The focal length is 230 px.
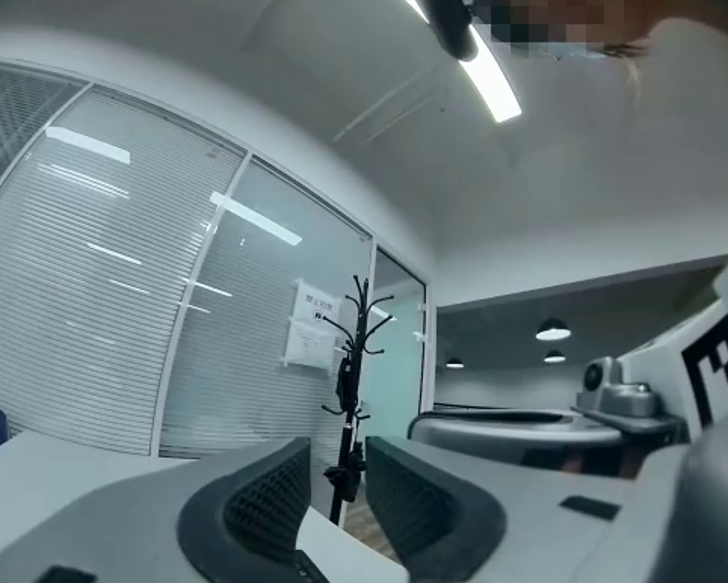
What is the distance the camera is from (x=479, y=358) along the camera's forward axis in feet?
15.531

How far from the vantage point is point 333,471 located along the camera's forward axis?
0.808 metres

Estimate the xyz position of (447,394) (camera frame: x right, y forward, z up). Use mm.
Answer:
(2085, 5055, -2454)

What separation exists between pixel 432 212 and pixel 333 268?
2031 millimetres

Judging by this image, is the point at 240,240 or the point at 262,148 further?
the point at 262,148

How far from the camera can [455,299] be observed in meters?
2.307

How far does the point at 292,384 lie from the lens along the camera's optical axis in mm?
1078

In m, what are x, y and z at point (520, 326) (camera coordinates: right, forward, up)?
(3.076, 4.038, -0.616)

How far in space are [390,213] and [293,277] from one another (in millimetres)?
1281

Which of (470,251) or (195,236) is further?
(470,251)

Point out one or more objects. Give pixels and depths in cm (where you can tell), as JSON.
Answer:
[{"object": "coat stand", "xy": [349, 390], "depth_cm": 99.9}, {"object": "keyboard", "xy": [313, 582]}]

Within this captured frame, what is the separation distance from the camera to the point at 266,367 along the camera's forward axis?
1003mm

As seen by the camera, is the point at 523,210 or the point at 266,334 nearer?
the point at 266,334

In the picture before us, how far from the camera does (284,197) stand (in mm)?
1324

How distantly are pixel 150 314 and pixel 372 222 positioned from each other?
165.2 centimetres

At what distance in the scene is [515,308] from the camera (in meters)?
4.090

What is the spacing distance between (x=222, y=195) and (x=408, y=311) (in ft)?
5.642

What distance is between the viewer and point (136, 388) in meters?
0.564
